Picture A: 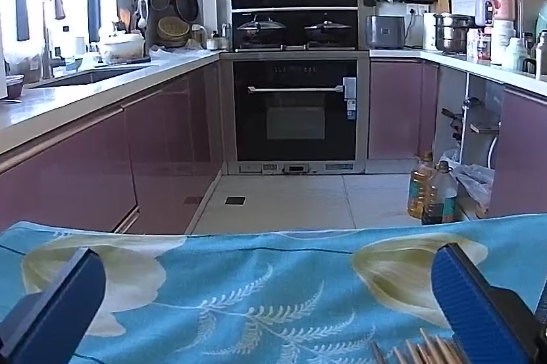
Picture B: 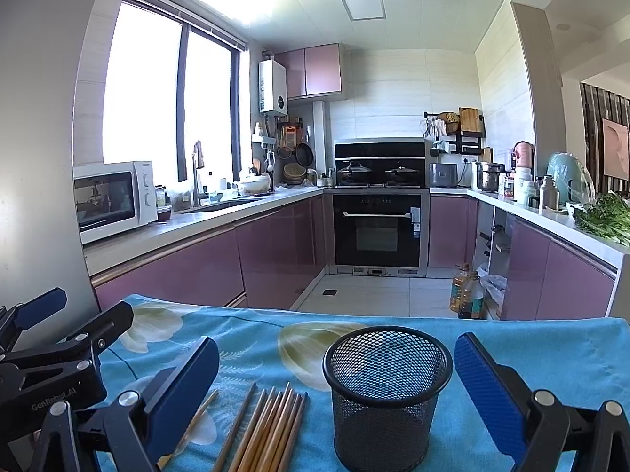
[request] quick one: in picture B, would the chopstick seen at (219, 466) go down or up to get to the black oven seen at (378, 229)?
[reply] up
